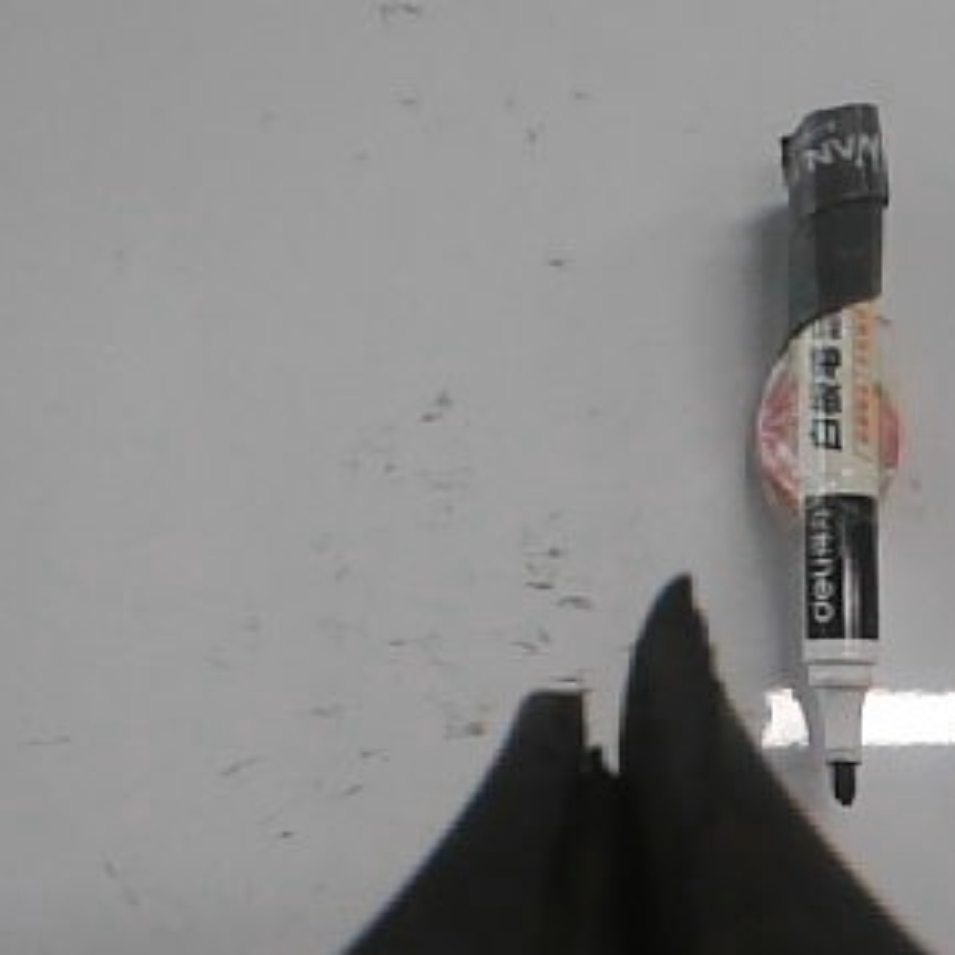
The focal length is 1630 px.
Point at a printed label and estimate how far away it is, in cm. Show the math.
Position in the image: (830, 457)
Edges: (834, 315), (839, 491)
Size in the image = √((839 − 834)² + (491 − 315)²) = 176 px
Physical size ≈ 3.4 cm
Depth = focal length × physical size ÷ size in the image = 1630 × 3.4 ÷ 176 = 31.5 cm
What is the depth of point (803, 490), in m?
0.314
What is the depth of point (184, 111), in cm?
36.3
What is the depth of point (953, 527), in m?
0.333
